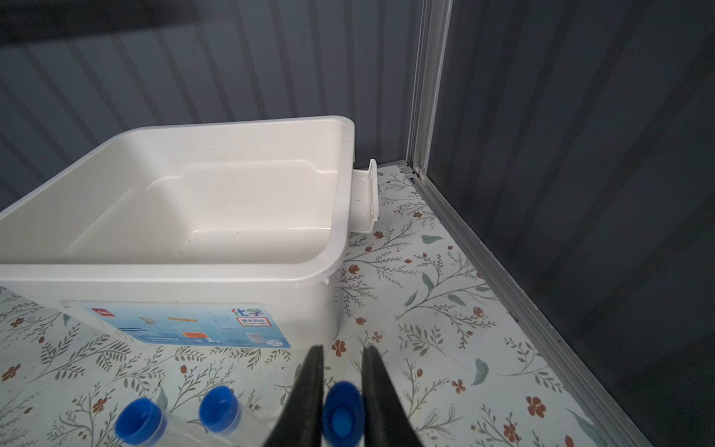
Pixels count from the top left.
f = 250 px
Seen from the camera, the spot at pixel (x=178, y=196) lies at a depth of 39.9 cm.
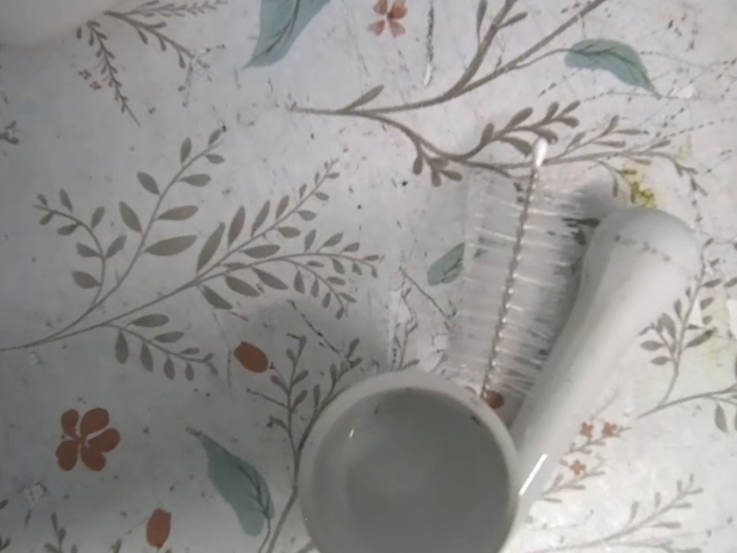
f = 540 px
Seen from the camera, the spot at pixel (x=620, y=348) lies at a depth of 13.6 cm.
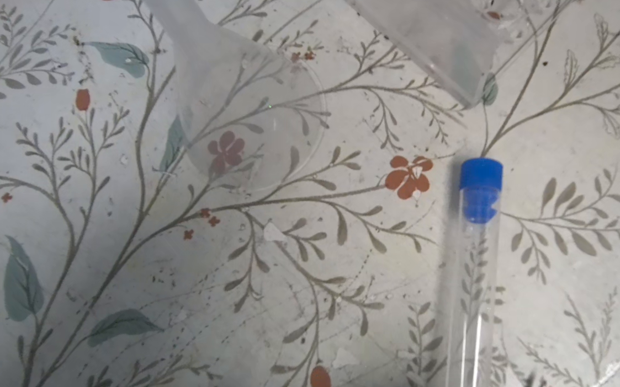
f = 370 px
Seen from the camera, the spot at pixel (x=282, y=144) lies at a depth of 16.2 cm.
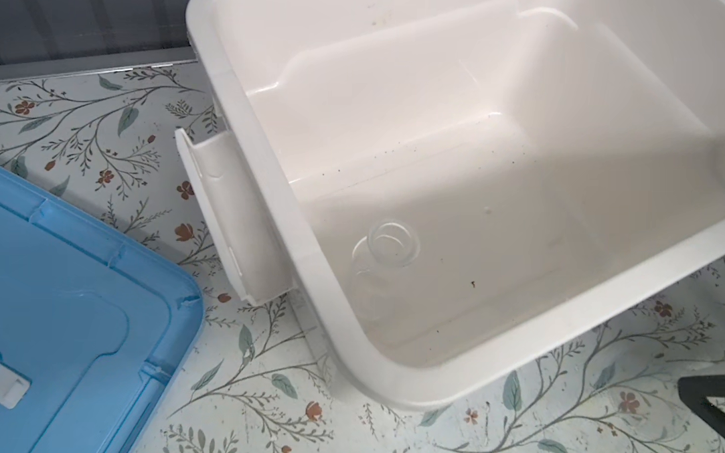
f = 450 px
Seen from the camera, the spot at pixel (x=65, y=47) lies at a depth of 44.1 cm.
